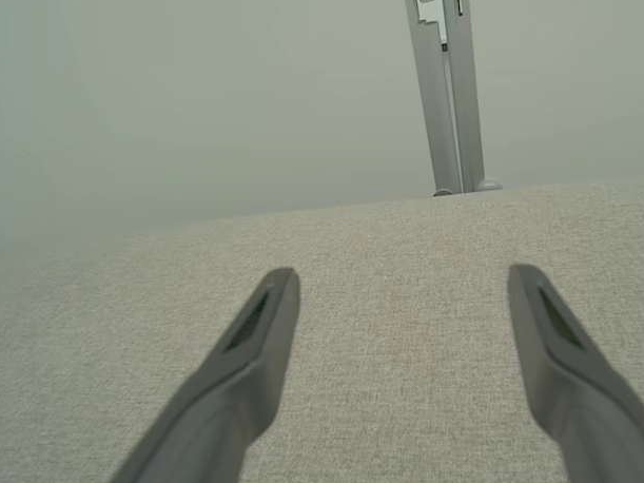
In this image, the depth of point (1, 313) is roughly 44.1 cm.
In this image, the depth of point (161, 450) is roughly 7.0 cm.
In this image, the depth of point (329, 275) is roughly 36.0 cm.
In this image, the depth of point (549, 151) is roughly 68.1 cm.
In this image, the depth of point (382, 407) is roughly 24.7 cm.
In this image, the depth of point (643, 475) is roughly 6.0 cm.
